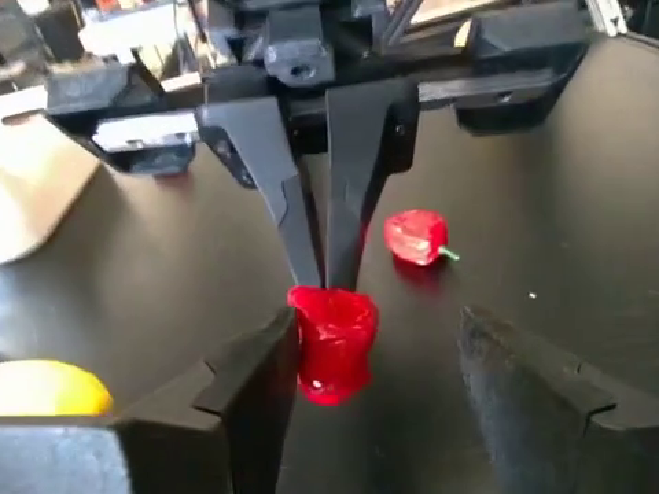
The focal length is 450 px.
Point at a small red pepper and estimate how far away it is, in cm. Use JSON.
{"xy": [415, 228], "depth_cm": 25.2}
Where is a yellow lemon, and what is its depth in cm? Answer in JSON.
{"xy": [21, 389], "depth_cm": 18.9}
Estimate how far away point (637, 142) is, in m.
0.309
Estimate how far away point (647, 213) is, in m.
0.253
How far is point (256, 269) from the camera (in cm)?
28.8
